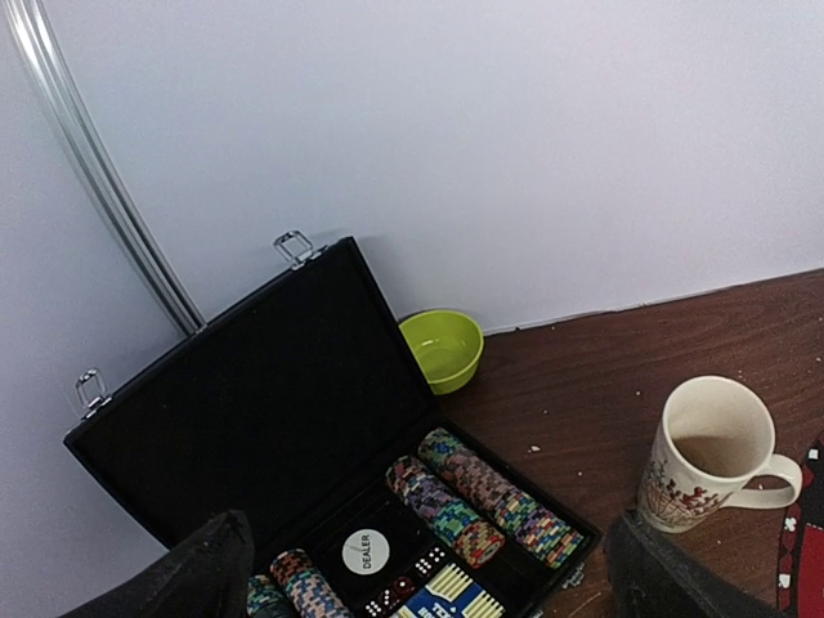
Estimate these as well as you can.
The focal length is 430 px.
TCP lateral offset to the patterned mug (cm; positive means left):
-24.8
TCP lateral offset to the black carry case seen at x=276, y=417 (cm; positive means left):
+13.4
the black carry case seen at x=276, y=417 forward offset from fingertips along the gripper's pointing direction (cm):
22.4
